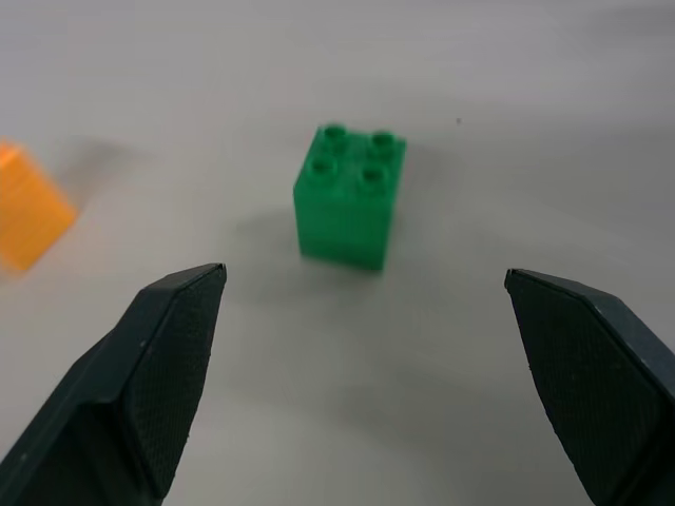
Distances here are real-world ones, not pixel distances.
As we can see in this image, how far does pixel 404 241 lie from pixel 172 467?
114 mm

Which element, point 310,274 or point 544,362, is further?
point 310,274

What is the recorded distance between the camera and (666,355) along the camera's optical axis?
0.203ft

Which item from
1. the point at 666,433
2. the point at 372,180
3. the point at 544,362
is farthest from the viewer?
the point at 372,180

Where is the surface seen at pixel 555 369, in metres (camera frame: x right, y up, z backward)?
(0.042, -0.022, -0.080)

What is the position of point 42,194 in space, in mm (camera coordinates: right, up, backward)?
(-111, 23, -154)

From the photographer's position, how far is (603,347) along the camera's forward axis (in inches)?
2.63

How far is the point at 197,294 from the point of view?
0.08 meters

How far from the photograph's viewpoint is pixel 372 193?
0.13 meters

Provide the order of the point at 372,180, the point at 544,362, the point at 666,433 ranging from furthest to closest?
the point at 372,180 > the point at 544,362 > the point at 666,433

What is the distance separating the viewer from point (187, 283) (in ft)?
0.26

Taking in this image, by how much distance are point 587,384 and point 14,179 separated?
18.0 cm

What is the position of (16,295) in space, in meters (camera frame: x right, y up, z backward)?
(-0.124, -0.016, -0.159)

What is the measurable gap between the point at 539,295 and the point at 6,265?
0.19 metres

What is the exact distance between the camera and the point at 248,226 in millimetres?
167

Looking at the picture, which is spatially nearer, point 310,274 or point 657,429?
point 657,429

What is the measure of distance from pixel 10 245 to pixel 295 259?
10.7 cm

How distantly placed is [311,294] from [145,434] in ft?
0.30

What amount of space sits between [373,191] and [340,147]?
24 mm

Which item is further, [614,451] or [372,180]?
[372,180]

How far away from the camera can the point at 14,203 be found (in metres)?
0.15

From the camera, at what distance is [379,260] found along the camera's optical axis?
5.92 inches

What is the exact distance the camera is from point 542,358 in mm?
85
